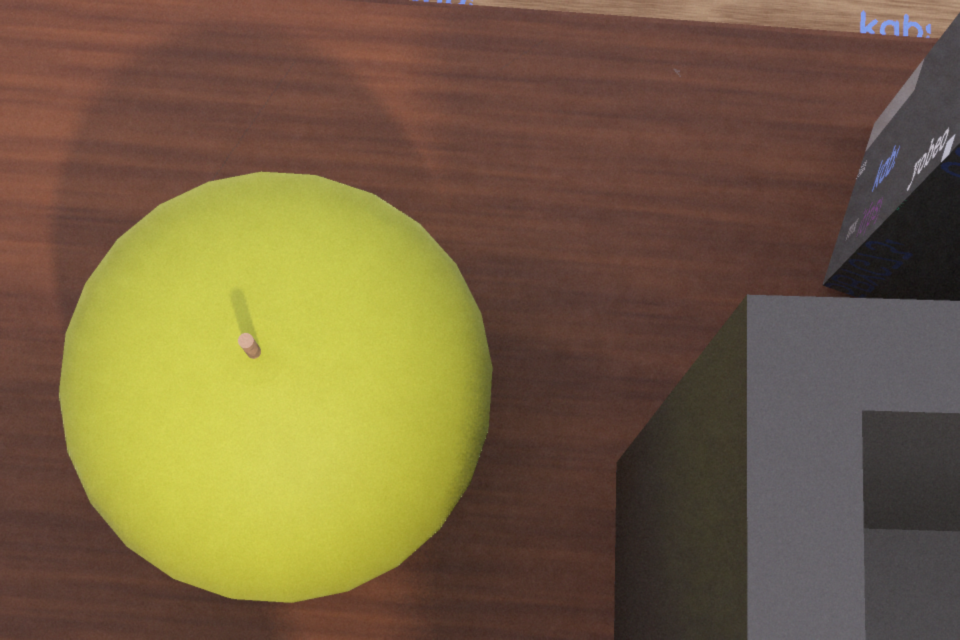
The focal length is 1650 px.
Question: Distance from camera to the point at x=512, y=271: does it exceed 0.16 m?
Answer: Yes

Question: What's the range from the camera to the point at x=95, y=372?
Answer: Approximately 0.288 m

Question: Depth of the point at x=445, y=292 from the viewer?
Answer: Approximately 0.299 m

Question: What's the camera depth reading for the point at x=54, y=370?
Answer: Approximately 0.354 m

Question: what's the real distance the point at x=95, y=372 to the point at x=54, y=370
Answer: Approximately 0.071 m

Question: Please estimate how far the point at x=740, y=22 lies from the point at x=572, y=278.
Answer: Approximately 0.735 m

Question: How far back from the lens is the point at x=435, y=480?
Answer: Approximately 0.295 m

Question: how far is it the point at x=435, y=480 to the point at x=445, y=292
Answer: Approximately 0.034 m

